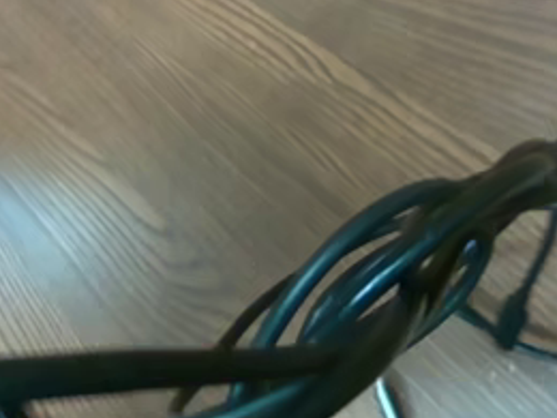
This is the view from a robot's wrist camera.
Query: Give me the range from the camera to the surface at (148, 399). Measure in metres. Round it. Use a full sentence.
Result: The surface at (148, 399) appears at a camera distance of 0.49 m.
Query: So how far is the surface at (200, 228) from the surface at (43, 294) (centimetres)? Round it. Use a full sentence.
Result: As the crow flies, the surface at (200, 228) to the surface at (43, 294) is 17 cm.
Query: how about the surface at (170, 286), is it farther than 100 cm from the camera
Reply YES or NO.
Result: NO
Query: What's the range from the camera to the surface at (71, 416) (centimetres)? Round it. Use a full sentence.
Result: The depth of the surface at (71, 416) is 53 cm.
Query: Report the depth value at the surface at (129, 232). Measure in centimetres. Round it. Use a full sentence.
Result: The range from the camera to the surface at (129, 232) is 53 cm.
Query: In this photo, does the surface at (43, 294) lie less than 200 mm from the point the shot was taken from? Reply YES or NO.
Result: NO
